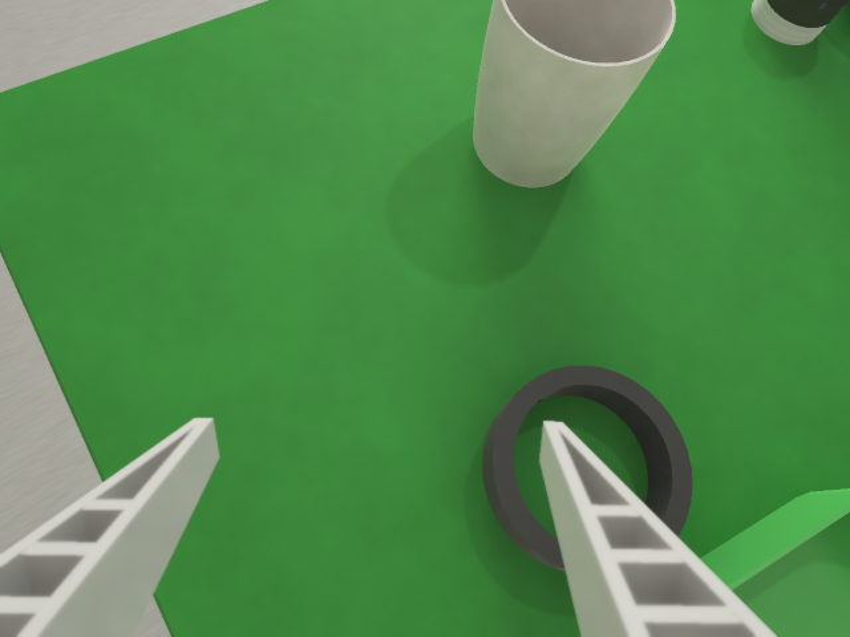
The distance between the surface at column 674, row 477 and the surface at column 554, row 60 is 0.197 m.
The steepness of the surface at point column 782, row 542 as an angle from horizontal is 89 deg.
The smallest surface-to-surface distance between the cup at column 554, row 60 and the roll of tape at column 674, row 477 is 0.115 m.
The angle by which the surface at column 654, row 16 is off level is 89 deg.
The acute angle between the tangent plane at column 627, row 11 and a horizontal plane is 89 deg.
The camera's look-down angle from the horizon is 68 deg.
